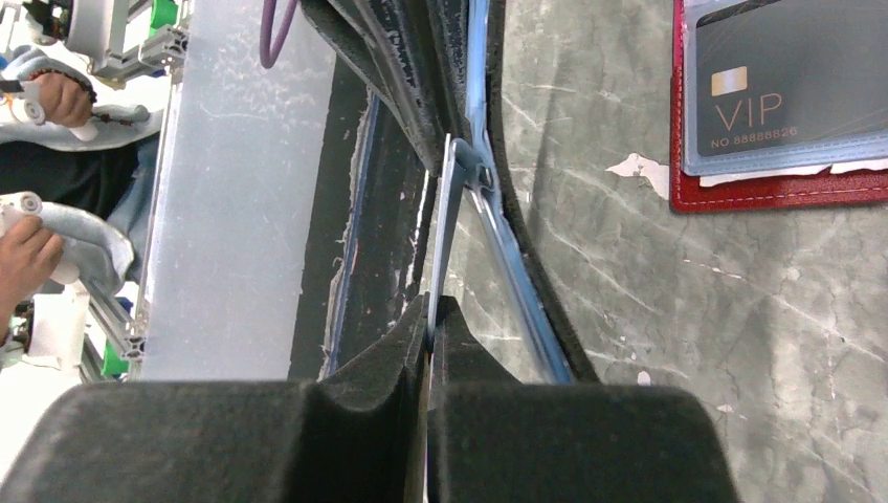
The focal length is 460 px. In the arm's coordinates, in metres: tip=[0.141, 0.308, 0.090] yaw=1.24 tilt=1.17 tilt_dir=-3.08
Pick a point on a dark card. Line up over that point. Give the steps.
Dark card: pixel (791, 52)
Spot straight below the gripper: (557, 309)
Offset right in the image ≈ 0.095 m
Offset up in the image ≈ 0.082 m
Image right, in the arm's axes = (cos(yaw), sin(yaw)) = (cos(1.24), sin(1.24)) = (0.325, 0.946)
Image up, in the arm's axes = (-sin(yaw), cos(yaw)) = (-0.946, 0.325)
Move = offset right × image right + offset up × image up = 0.095 × (0.325, 0.946) + 0.082 × (-0.946, 0.325) = (-0.047, 0.117) m
New position = tip + move = (0.141, 0.308) + (-0.047, 0.117) = (0.094, 0.425) m
Distance to move = √((-0.047)² + 0.117²) = 0.126 m
Already lined up (within 0.02 m)? 0.126 ≥ 0.02, so no
